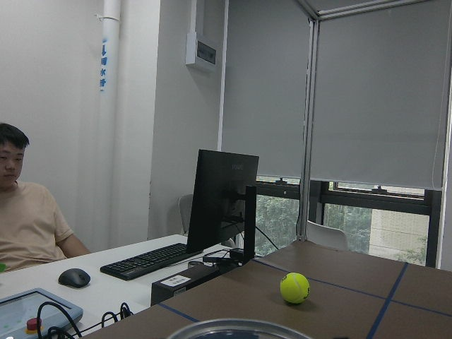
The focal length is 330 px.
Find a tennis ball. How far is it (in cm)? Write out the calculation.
Position in the image: (294, 286)
Opposite edges: (280, 288), (309, 288)
Size in the image = 309 - 280 = 29 px
Real size ~ 6.7 cm
Depth = focal length * real size / size in the image = 330 * 6.7 / 29 = 76.2 cm
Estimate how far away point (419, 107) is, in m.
2.14
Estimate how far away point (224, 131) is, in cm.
281.1
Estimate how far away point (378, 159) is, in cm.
225.1
